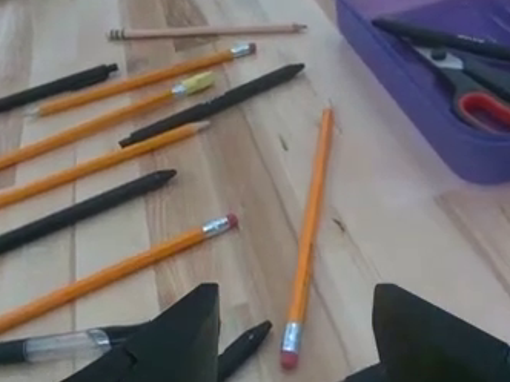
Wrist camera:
Prompt: Relative to the gripper, is the orange pencil near (168,249) on the left? Answer yes or no.
Response: yes

Prompt: Relative to the gripper, is the black pen near (92,75) on the left? Answer yes or no.
Response: yes

